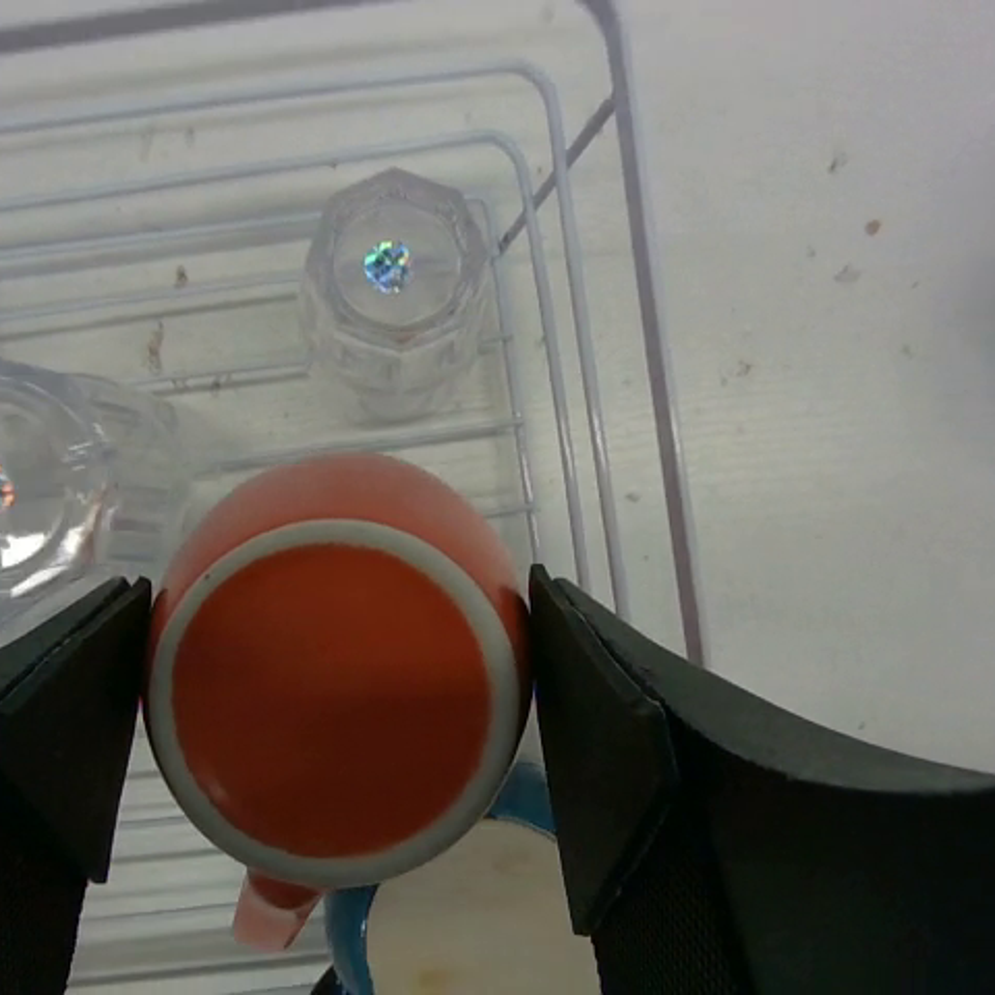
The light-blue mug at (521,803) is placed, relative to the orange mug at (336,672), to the right in this shot.
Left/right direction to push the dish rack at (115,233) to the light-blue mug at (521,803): right.
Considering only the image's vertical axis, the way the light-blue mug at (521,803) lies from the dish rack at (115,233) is down.
